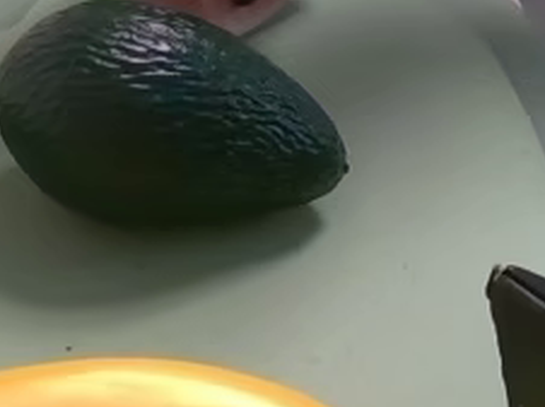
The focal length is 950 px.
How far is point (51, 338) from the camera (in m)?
0.226
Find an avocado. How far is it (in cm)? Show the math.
Pixel: (136, 109)
Edges: (170, 10), (170, 225)
Size in the image = 225 − 10 = 215 px
True size ≈ 5.4 cm
Distance from the camera = focal length × true size / size in the image = 950 × 5.4 / 215 = 23.9 cm
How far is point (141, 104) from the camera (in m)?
0.225
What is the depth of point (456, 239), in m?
0.256
